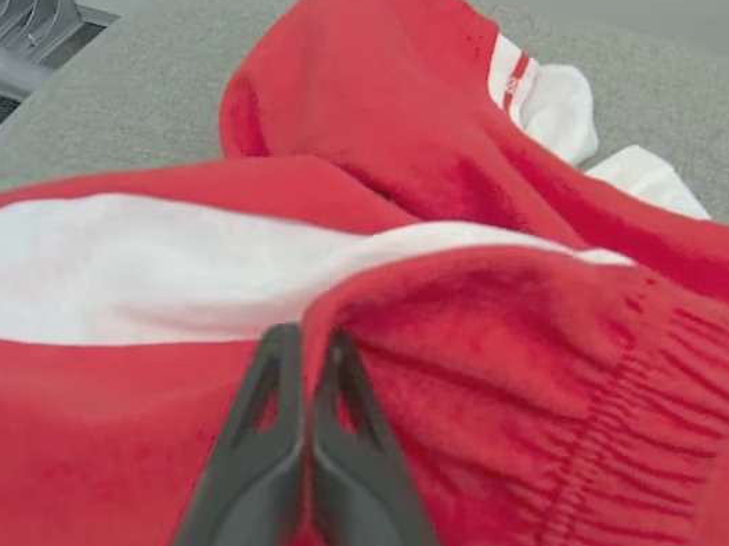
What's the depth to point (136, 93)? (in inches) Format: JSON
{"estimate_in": 9.3}
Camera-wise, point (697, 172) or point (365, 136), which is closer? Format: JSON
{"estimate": "point (365, 136)"}
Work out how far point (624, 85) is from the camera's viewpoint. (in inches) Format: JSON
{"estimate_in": 9.9}
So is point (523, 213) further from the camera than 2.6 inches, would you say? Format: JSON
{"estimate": true}
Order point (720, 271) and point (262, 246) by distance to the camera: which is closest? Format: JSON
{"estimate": "point (262, 246)"}
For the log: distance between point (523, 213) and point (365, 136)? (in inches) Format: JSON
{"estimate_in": 1.4}
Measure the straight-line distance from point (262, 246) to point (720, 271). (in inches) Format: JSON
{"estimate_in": 3.9}
